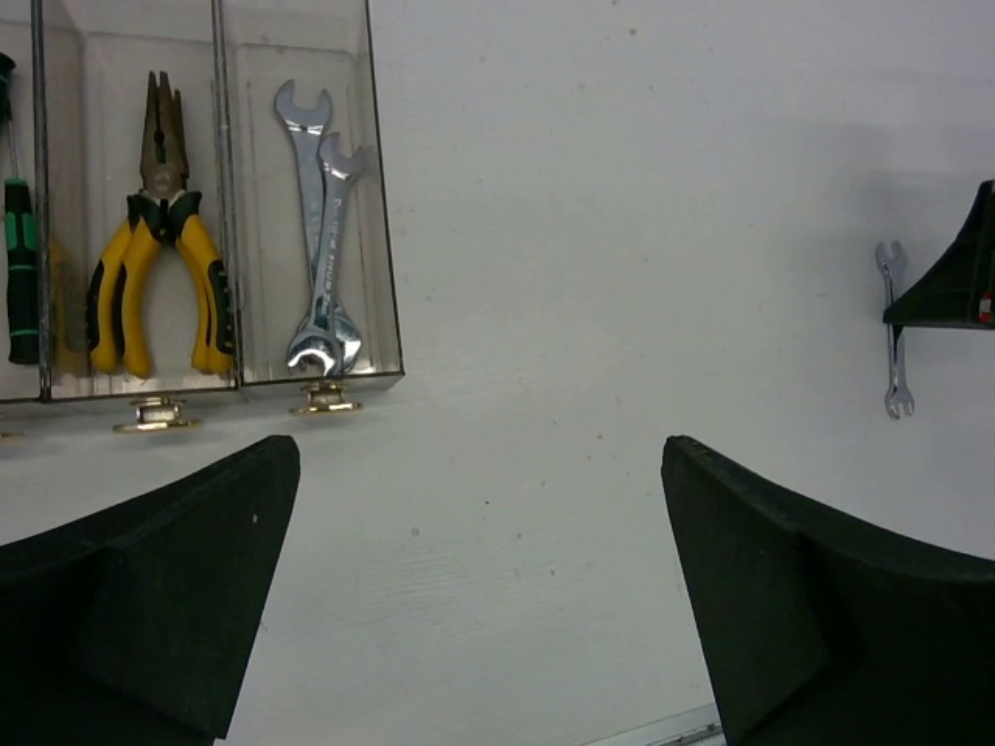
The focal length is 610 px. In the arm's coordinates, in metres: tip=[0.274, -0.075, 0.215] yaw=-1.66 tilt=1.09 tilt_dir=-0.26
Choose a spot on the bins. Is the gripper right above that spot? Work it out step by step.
Bins: pixel (378, 187)
Where the gripper would land: (378, 475)
Error right in the picture ≈ -0.010 m
Error up in the picture ≈ 0.164 m
Picture right, in the arm's axes = (cos(yaw), sin(yaw)) = (cos(-1.66), sin(-1.66)) = (-0.089, -0.996)
Picture up, in the arm's axes = (-sin(yaw), cos(yaw)) = (0.996, -0.089)
Move = error right * picture right + error up * picture up = -0.010 * (-0.089, -0.996) + 0.164 * (0.996, -0.089) = (0.164, -0.005) m
New position = tip + move = (0.274, -0.075) + (0.164, -0.005) = (0.438, -0.080) m
Length of the move = sqrt(0.164^2 + (-0.005)^2) = 0.164 m
Lined up (within 0.02 m)? 0.164 >= 0.02, so no
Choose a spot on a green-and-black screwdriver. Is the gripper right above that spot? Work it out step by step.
Green-and-black screwdriver: pixel (16, 264)
Where the gripper would land: (378, 475)
Error right in the picture ≈ -0.187 m
Error up in the picture ≈ 0.104 m
Picture right, in the arm's axes = (cos(yaw), sin(yaw)) = (cos(-1.66), sin(-1.66)) = (-0.089, -0.996)
Picture up, in the arm's axes = (-sin(yaw), cos(yaw)) = (0.996, -0.089)
Move = error right * picture right + error up * picture up = -0.187 * (-0.089, -0.996) + 0.104 * (0.996, -0.089) = (0.120, 0.177) m
New position = tip + move = (0.274, -0.075) + (0.120, 0.177) = (0.394, 0.102) m
Length of the move = sqrt(0.120^2 + 0.177^2) = 0.214 m
Lined up (within 0.02 m)? 0.214 >= 0.02, so no
